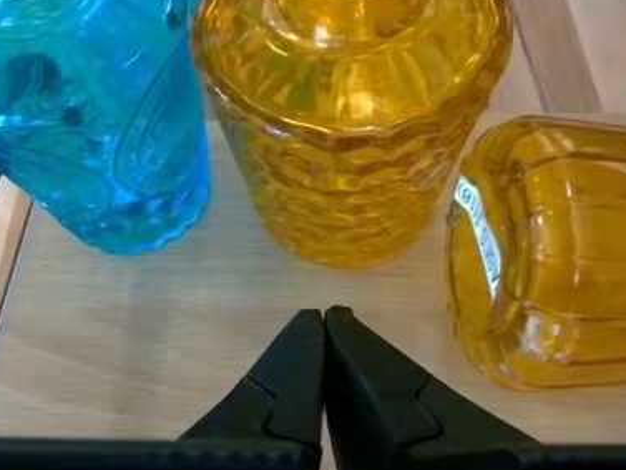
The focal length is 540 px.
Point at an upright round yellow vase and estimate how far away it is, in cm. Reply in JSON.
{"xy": [349, 95], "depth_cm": 11.3}
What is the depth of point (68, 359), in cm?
16.7
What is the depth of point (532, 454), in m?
0.04
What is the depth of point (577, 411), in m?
0.15
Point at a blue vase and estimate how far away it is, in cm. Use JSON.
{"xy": [75, 87], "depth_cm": 12.1}
